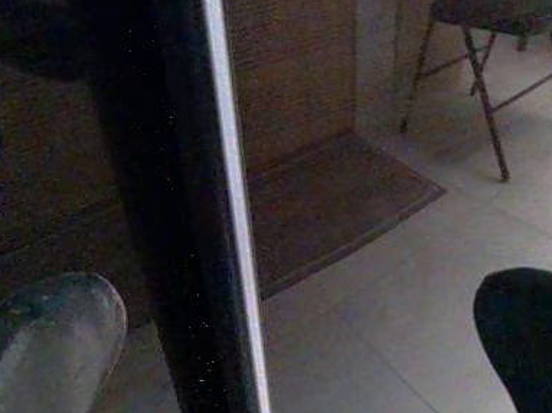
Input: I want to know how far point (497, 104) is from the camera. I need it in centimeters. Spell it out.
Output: Thirteen centimetres
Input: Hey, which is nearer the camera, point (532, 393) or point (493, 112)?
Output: Point (532, 393)
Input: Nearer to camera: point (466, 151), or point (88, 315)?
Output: Point (88, 315)
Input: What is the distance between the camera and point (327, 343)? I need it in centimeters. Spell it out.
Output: Sixteen centimetres
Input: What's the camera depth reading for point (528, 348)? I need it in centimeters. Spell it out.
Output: Eight centimetres
